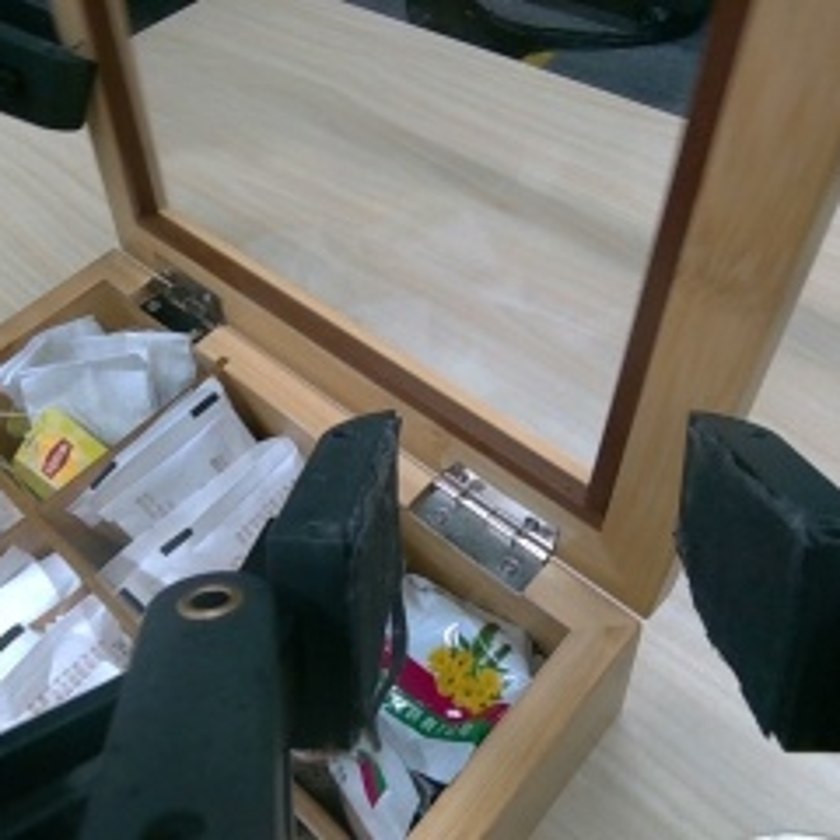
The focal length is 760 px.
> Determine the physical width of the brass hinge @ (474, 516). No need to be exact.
approximately 18 millimeters
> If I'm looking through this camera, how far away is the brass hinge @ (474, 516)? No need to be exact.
approximately 201 millimeters
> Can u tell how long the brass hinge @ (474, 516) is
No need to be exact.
approximately 37 millimeters
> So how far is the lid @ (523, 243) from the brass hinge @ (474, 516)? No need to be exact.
approximately 204 millimeters
